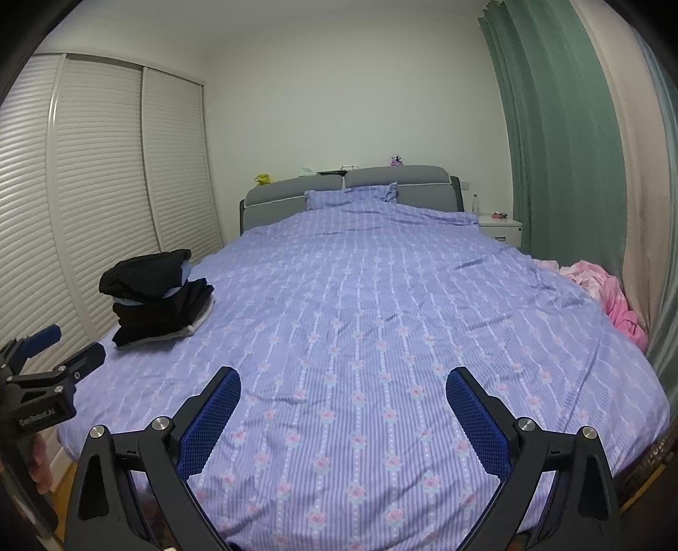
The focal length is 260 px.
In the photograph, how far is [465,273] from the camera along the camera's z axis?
0.810m

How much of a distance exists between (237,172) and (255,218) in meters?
0.658

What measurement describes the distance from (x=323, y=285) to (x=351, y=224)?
854 mm

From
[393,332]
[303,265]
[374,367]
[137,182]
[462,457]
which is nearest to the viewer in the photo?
[462,457]

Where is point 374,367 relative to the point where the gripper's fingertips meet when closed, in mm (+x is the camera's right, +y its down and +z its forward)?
(58, 109, 356)

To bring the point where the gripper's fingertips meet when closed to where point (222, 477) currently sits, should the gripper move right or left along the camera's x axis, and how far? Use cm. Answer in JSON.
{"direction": "left", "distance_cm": 18.3}

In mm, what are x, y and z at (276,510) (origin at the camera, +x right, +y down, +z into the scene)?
(-89, 290, 246)

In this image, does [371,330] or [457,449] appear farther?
[371,330]

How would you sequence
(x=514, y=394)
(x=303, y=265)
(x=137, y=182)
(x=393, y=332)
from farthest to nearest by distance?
(x=137, y=182)
(x=303, y=265)
(x=393, y=332)
(x=514, y=394)

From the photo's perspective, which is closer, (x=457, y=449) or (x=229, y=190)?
(x=457, y=449)

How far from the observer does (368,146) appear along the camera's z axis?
81.65 inches

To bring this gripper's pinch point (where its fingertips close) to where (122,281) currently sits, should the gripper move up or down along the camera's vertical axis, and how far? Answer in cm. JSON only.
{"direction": "up", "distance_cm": 6.4}

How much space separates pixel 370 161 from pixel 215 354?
6.942 ft

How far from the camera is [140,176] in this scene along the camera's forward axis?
53.68 inches

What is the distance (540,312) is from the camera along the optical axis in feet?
1.728

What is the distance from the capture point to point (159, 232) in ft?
5.421

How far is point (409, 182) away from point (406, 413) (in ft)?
6.283

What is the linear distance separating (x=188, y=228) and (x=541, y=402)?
2.554 meters

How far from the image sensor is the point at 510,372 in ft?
1.316

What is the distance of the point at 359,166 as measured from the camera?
216.0 centimetres

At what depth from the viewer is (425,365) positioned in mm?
471

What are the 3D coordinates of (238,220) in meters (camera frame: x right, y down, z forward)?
(-1.091, -0.742, 2.483)

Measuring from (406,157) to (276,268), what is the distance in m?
1.722

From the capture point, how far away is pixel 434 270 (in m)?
0.849

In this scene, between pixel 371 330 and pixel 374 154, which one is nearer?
pixel 371 330

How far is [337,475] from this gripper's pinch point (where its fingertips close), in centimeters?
27.2

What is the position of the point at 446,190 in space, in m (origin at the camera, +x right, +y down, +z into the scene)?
(0.835, -0.825, 1.890)
